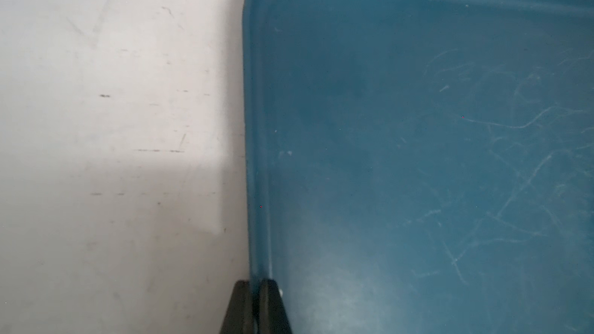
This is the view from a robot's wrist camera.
What's the lateral misalignment of the tray at (436,81) relative to the jaws? 8.4 centimetres right to line up with the tray at (436,81).
How far should the fingers shift up or down, in the wrist frame, to be in line with the tray at (436,81)? Target offset 6.0 centimetres up.
Determine if the end effector, advanced 8 centimetres along its pointing direction, would still be short of the tray at (436,81). (Y/N) N
